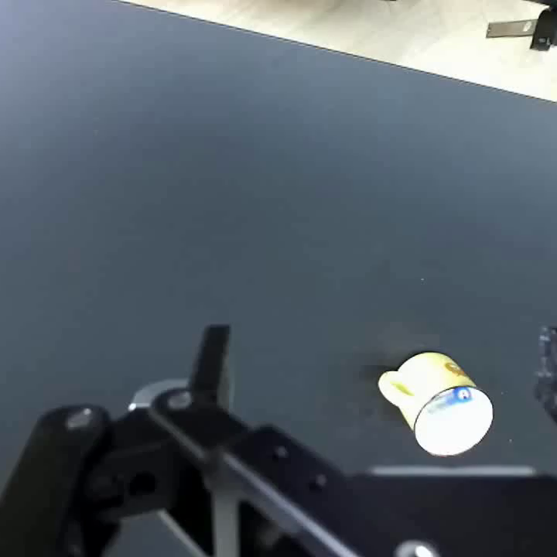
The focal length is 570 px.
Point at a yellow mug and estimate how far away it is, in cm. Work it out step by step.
Location: (445, 407)
Endpoints: (408, 359), (472, 446)
Apparent size = sqrt((472 - 408)**2 + (446 - 359)**2) = 108 px
Real size ~ 12.2 cm
Distance = focal length * real size / apparent size = 570 * 12.2 / 108 = 64.4 cm
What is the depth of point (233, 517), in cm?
9.7
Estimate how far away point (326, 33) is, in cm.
150.5
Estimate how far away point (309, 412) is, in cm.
70.7
